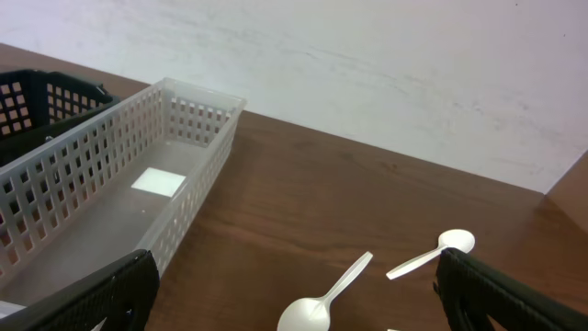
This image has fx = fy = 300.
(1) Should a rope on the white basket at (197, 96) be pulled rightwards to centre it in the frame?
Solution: yes
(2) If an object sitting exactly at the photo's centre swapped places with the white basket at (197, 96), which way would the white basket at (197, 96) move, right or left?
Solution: right
